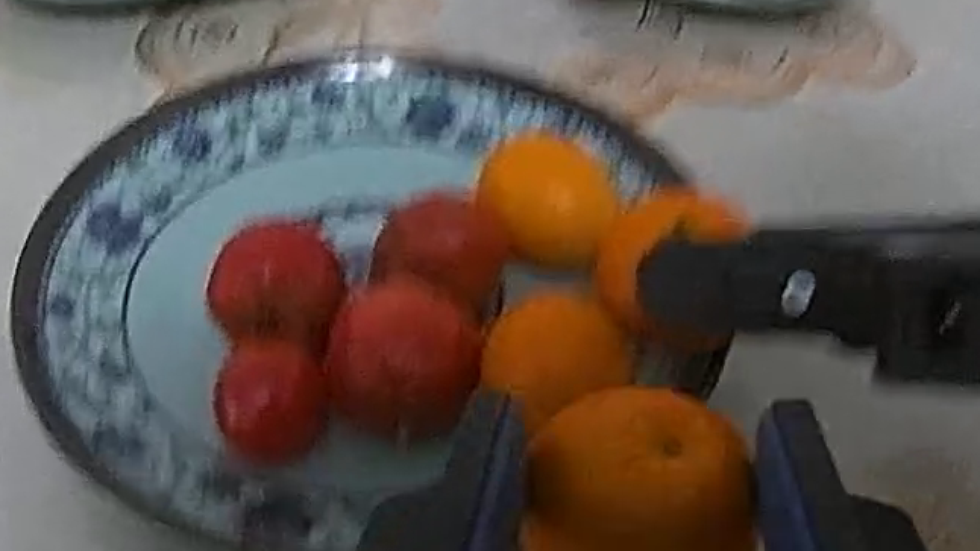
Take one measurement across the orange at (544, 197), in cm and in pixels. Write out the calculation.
Actual span ≈ 3.1 cm
Edges: (516, 254), (573, 141)
Span in pixels = √((573 - 516)² + (254 - 141)²) = 127 px
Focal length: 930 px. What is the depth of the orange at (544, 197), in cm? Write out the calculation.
Depth = focal length × actual span / span in pixels = 930 × 3.1 / 127 = 22.7 cm
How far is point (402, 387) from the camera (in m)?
0.175
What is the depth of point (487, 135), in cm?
27.4
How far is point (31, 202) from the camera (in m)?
0.234
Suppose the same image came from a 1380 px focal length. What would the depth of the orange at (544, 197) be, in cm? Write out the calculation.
Depth = focal length × actual span / span in pixels = 1380 × 3.1 / 127 = 33.7 cm
